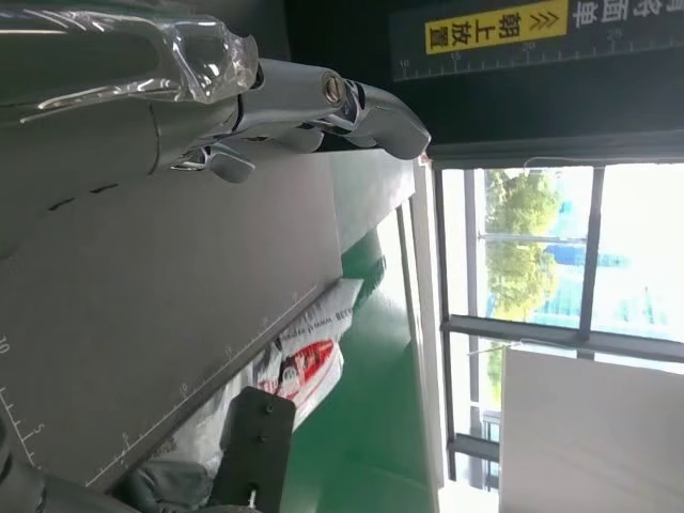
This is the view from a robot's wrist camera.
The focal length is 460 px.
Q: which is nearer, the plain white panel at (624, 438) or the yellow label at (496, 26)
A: yellow label
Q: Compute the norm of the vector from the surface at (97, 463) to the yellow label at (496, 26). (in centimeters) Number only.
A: 32.0
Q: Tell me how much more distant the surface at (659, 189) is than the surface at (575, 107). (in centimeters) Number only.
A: 104.0
